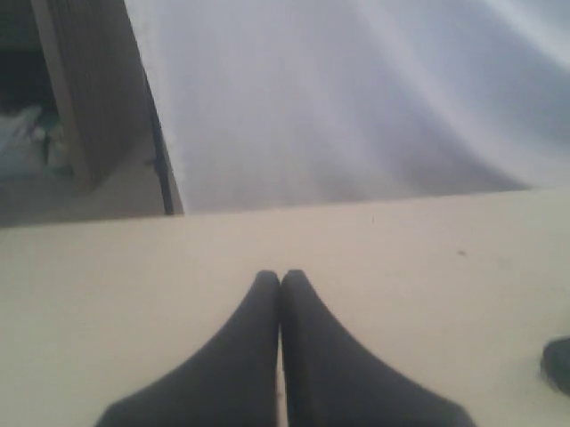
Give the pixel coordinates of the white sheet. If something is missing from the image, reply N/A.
(356, 98)
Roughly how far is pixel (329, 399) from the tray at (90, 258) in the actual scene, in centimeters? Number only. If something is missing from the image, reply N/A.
N/A
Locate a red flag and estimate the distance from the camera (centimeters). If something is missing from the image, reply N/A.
N/A
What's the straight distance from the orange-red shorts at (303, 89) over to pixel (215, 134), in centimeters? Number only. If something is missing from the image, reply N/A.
N/A
